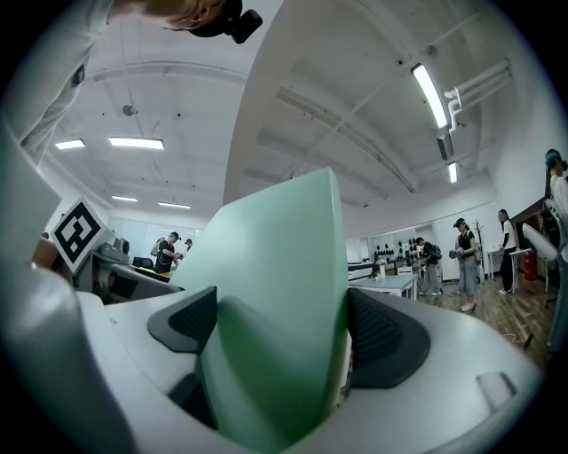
the board at (x=276, y=320) camera depth ... 0.2 feet
depth reading for the point at (x=373, y=210) ... 17.2 feet
more distant of the point at (x=313, y=250) / the point at (x=398, y=199) ... The point at (x=398, y=199)
